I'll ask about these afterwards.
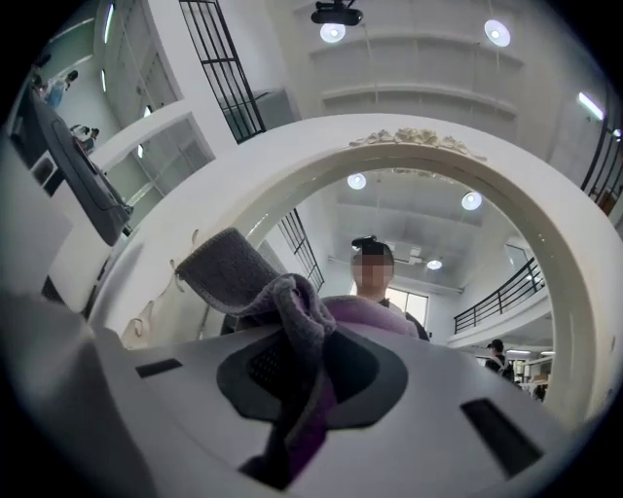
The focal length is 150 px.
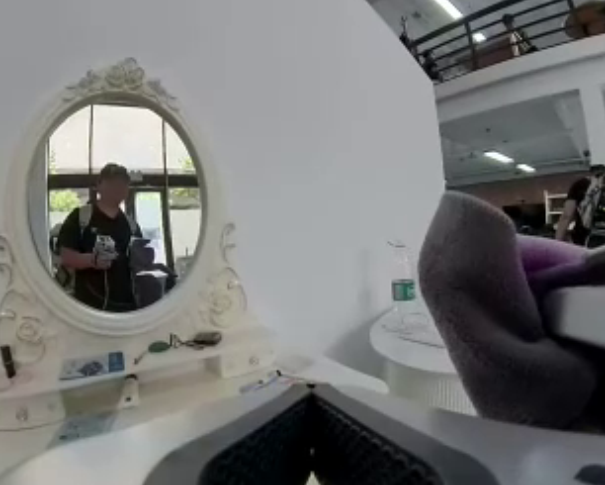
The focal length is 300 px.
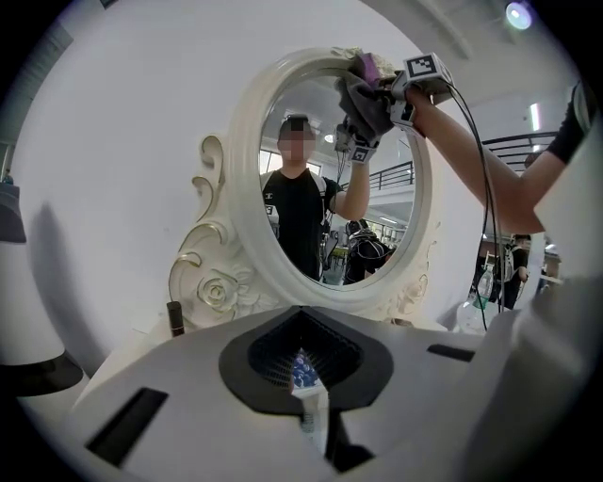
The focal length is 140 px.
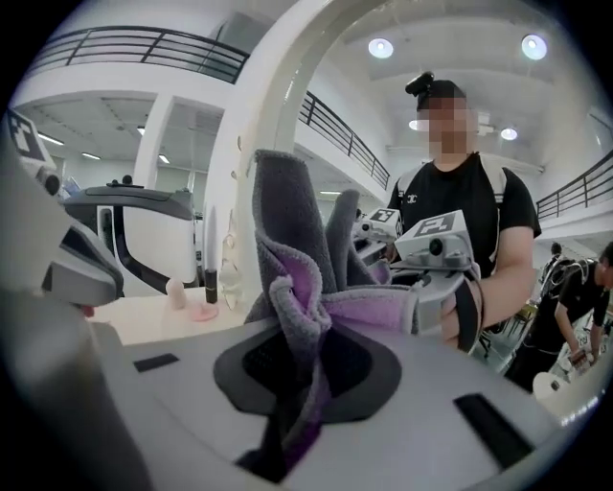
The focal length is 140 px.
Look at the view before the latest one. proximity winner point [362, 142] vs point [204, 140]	point [204, 140]
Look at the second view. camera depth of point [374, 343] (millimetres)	934
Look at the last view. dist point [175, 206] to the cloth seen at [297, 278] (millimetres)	670
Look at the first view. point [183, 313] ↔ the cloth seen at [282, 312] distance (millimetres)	126
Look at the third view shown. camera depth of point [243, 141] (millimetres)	170
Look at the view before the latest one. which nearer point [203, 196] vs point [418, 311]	point [203, 196]
